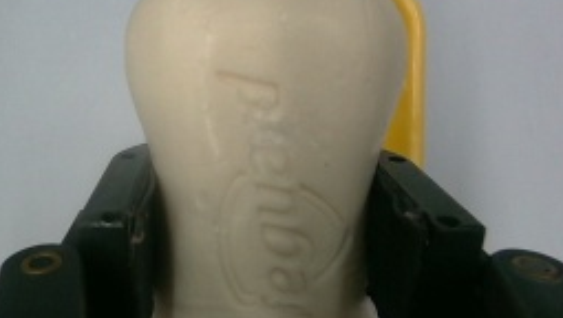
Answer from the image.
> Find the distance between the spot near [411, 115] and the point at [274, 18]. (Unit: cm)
It's about 13.6 centimetres.
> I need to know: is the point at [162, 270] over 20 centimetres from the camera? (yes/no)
No
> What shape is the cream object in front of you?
Rounded and curvy, with a narrower lower part
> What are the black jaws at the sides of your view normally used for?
They are normally used for gripping and holding objects.
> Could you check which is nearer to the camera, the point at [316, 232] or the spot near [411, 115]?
The point at [316, 232] is nearer the lens.
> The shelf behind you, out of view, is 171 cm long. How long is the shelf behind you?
The shelf behind you is 171 cm long.
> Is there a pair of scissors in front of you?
No, there are no scissors in view.
